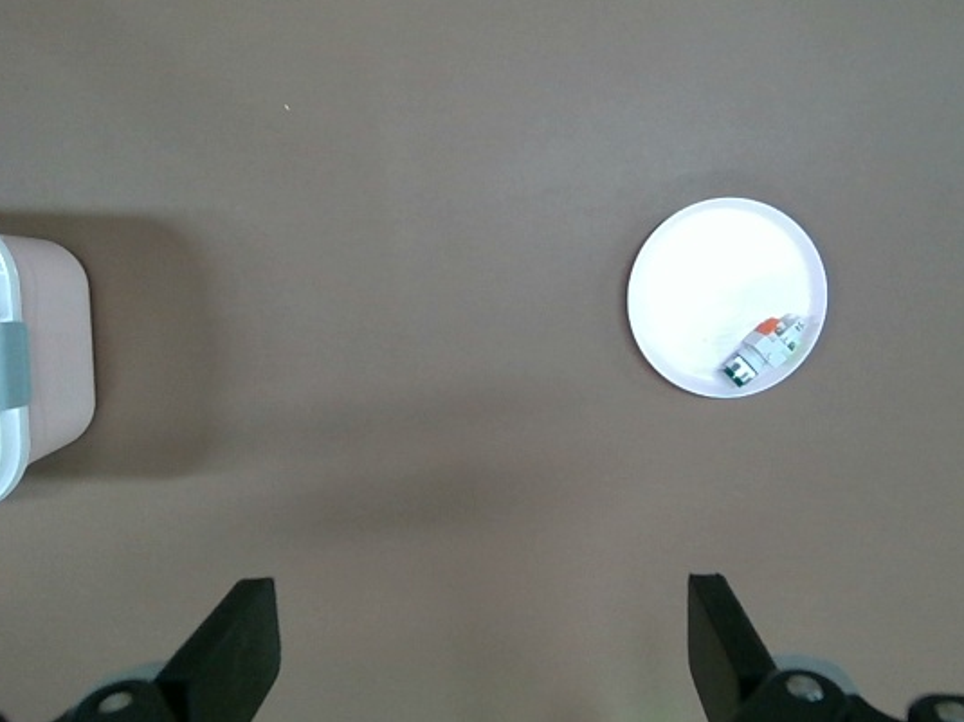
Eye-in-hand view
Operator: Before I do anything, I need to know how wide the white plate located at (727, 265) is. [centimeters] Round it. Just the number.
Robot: 18
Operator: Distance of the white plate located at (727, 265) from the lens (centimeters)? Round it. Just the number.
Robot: 65
